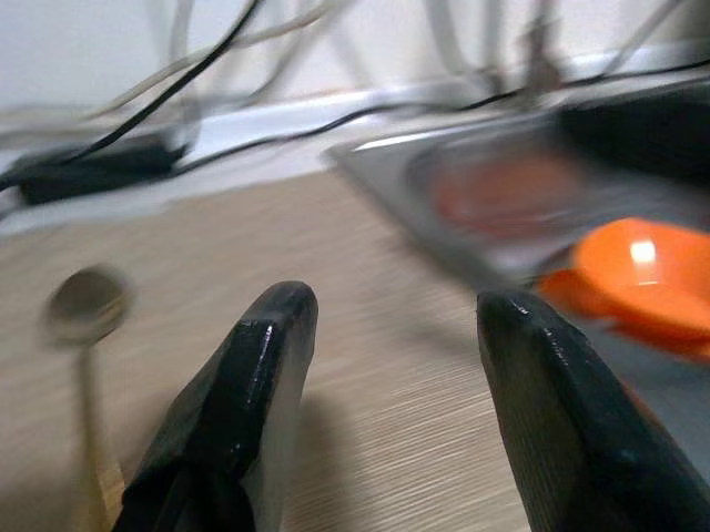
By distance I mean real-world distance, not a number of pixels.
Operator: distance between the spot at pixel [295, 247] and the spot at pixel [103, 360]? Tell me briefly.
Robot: Estimated: 4.8 in.
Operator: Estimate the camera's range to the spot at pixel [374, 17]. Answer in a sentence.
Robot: I'd say 18.5 in.
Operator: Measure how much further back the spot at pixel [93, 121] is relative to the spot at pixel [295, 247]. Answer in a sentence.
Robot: That's about 4.8 in.
